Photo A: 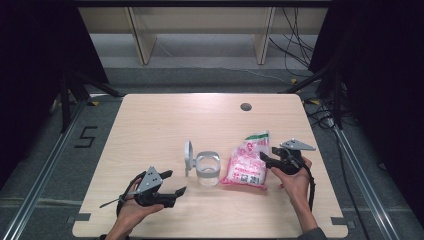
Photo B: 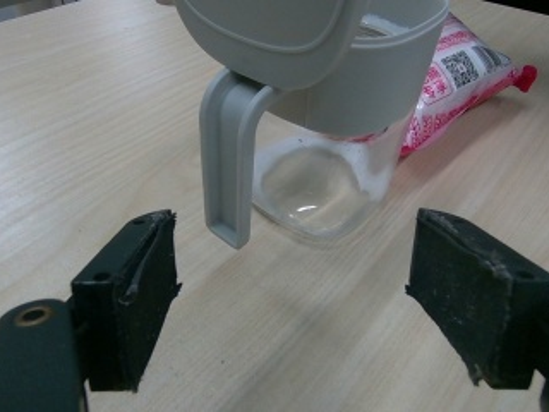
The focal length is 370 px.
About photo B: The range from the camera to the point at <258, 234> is 19.7 centimeters.
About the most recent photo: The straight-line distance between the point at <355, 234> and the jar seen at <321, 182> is 4.1 centimeters.
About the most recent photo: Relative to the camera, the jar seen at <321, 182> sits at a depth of 22.5 centimeters.
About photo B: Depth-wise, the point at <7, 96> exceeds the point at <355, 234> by 8.5 centimeters.
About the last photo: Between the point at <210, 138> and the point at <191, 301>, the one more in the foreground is the point at <210, 138>.
